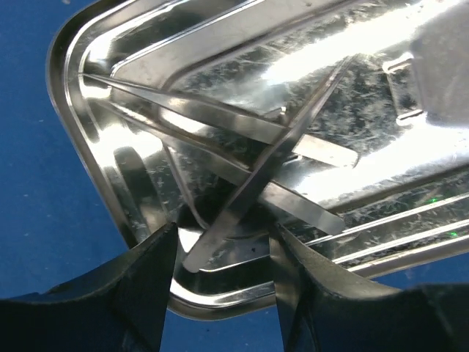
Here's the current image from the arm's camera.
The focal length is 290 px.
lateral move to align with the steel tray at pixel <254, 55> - right by 16 mm
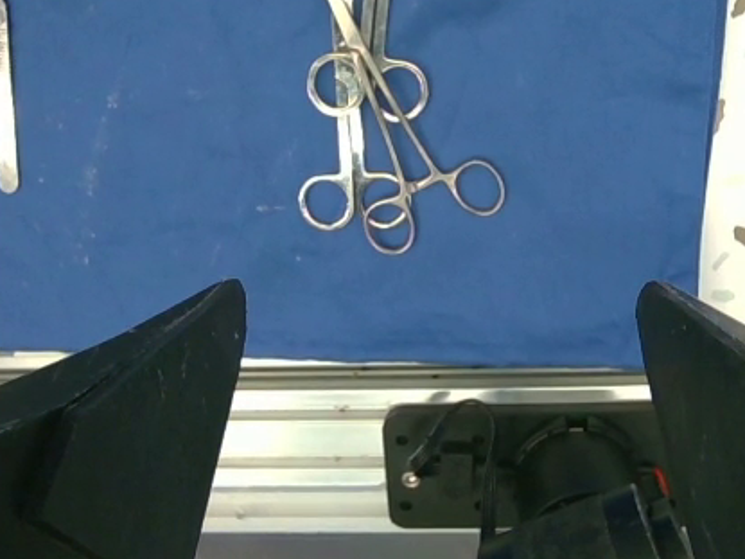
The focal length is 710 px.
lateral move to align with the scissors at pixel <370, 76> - left by 34 mm
